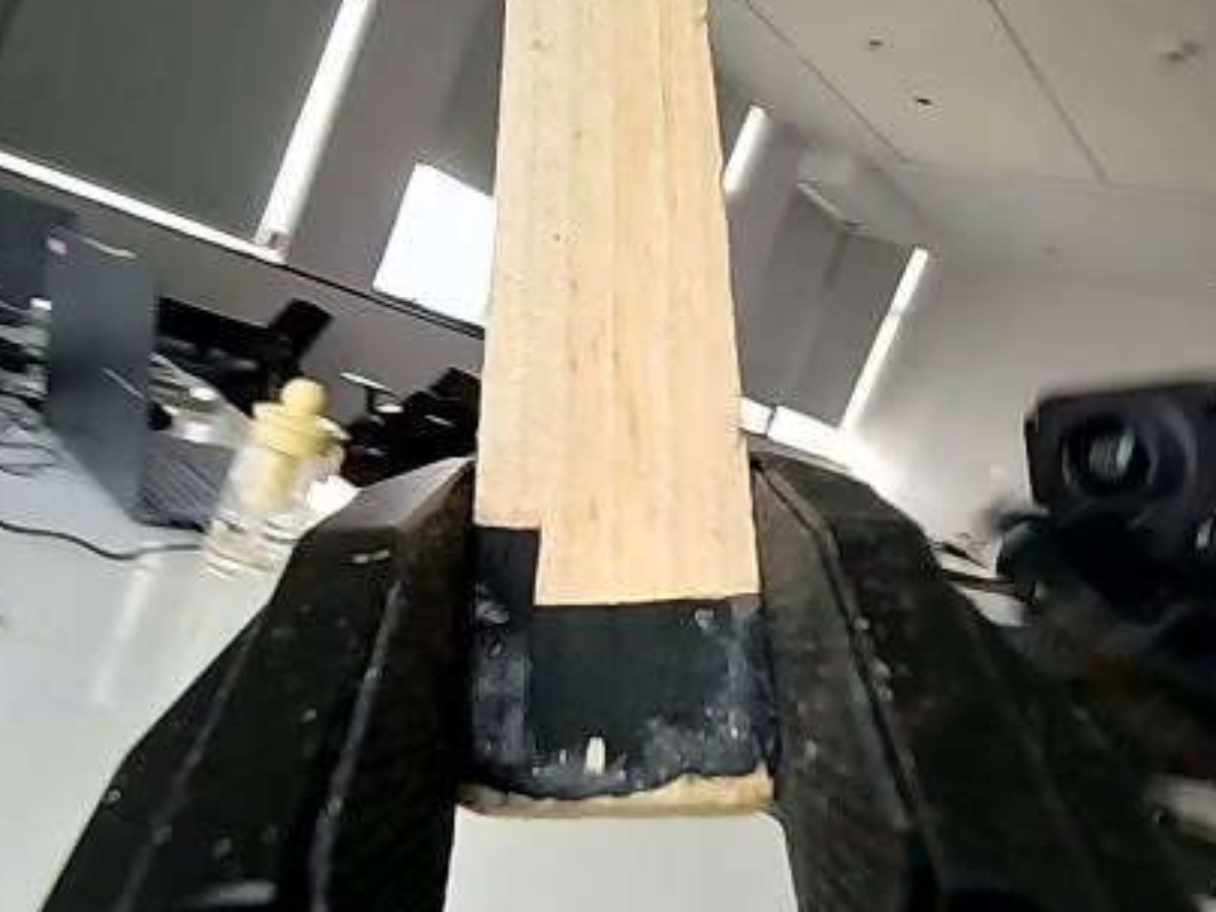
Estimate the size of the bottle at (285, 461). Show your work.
Actual span ≈ 17.6 cm
Edge pixels: (241, 566), (318, 383)
Span in pixels = √((318 - 241)² + (566 - 383)²) = 199 px
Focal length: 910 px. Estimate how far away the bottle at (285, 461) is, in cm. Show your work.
Distance from the camera = focal length · actual span / span in pixels = 910 · 17.6 / 199 = 80.5 cm
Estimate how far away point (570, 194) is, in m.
0.115
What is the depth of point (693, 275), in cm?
11.0
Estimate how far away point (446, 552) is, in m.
0.085
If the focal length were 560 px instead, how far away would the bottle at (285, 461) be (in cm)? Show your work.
Distance from the camera = focal length · actual span / span in pixels = 560 · 17.6 / 199 = 49.5 cm
